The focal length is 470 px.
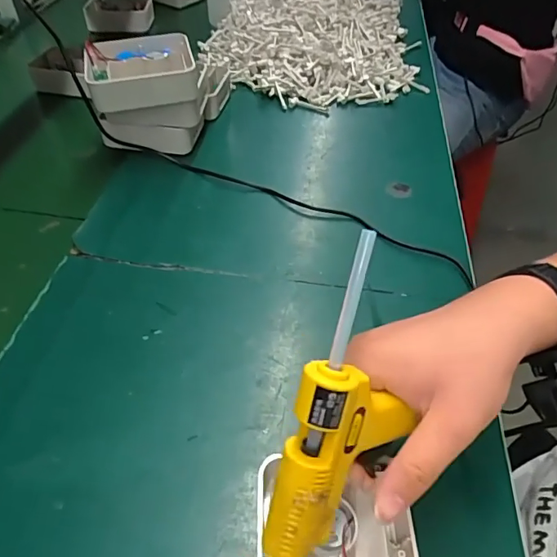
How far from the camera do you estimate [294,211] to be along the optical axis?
0.583 meters

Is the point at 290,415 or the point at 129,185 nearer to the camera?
the point at 290,415

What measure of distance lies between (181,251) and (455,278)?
29.4cm

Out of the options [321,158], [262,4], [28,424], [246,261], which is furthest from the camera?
[262,4]

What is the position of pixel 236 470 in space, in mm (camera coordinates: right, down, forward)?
(-32, 147, 363)

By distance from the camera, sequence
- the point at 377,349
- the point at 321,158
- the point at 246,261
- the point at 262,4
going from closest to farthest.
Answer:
1. the point at 377,349
2. the point at 246,261
3. the point at 321,158
4. the point at 262,4

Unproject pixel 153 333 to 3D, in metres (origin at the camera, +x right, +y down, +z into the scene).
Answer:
(-0.118, 0.052, 0.447)

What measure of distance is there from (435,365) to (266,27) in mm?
823

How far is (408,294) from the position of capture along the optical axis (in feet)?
1.603

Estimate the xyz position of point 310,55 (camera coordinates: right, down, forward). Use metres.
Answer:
(0.055, -0.380, 0.808)

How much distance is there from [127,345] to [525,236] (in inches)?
62.27

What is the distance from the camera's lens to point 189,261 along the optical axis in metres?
0.514

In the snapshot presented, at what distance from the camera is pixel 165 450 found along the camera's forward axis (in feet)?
1.219

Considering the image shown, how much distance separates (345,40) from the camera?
2.926ft

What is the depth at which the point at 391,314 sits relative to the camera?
485 mm

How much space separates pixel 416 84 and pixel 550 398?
66.2cm

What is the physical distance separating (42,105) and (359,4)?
68.8cm

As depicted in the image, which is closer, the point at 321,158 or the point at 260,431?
the point at 260,431

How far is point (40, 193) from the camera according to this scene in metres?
0.935

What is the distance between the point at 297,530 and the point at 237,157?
19.39 inches

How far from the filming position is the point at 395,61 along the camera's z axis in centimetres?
85.7

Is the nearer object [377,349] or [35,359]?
[377,349]

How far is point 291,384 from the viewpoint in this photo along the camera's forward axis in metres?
0.415
